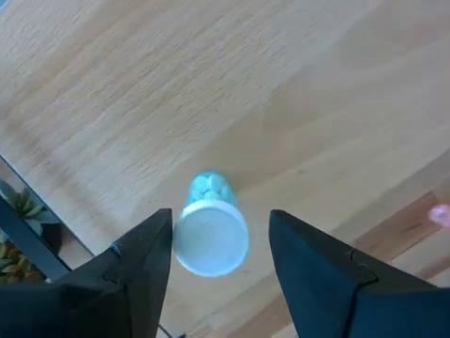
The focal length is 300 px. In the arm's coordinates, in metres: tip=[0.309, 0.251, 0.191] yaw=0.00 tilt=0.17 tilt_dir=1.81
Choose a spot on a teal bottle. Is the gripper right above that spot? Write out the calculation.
Teal bottle: pixel (209, 226)
Going straight down, the gripper lands at: (226, 224)
Error right in the picture ≈ -0.006 m
Error up in the picture ≈ 0.003 m
Picture right, in the arm's axes = (cos(yaw), sin(yaw)) = (cos(0.00), sin(0.00)) = (1.000, 0.000)
Picture up, in the arm's axes = (-sin(yaw), cos(yaw)) = (0.000, 1.000)
Move = error right × picture right + error up × picture up = -0.006 × (1.000, 0.000) + 0.003 × (0.000, 1.000) = (-0.006, 0.003) m
New position = tip + move = (0.309, 0.251) + (-0.006, 0.003) = (0.303, 0.254) m
Length of the move = √((-0.006)² + 0.003²) = 0.007 m
Lined up (within 0.02 m)? 0.007 < 0.02, so yes
